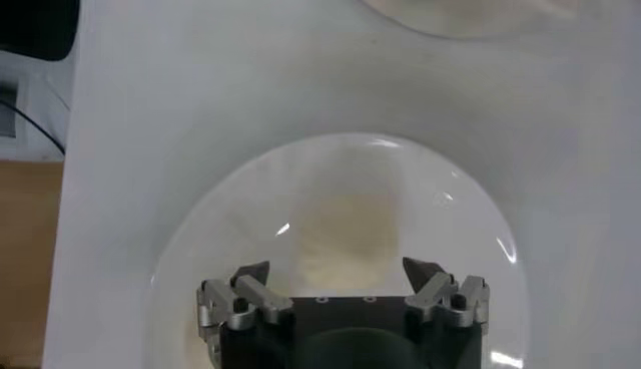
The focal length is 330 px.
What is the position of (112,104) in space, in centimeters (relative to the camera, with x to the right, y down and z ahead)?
(-15.3, -6.2, 23.7)

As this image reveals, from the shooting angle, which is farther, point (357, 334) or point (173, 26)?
point (173, 26)

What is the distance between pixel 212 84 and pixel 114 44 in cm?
7.3

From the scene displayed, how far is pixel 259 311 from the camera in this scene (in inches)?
6.18

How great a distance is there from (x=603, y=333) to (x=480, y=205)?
0.20 m

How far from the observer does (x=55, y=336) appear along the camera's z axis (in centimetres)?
23.5

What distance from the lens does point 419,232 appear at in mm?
280

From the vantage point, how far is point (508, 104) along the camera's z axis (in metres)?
0.30

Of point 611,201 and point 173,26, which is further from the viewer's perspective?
point 611,201

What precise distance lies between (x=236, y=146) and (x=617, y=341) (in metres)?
0.42

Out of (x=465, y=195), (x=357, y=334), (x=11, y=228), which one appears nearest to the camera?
(x=357, y=334)

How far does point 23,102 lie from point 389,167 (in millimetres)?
777

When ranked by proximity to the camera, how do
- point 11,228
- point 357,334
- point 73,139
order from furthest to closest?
point 11,228 → point 73,139 → point 357,334

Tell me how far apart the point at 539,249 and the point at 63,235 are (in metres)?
0.40

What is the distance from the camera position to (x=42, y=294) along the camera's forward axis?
3.038 ft

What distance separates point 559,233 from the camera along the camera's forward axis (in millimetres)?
313

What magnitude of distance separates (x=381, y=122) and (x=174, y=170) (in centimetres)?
16.8

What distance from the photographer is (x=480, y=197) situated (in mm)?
283

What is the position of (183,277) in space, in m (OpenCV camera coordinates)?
(-0.101, 0.062, 0.237)

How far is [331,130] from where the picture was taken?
26.8 cm

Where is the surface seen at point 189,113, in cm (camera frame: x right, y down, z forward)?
(-10.0, -5.8, 24.7)

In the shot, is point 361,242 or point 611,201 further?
point 611,201

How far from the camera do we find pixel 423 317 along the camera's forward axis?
0.501 ft
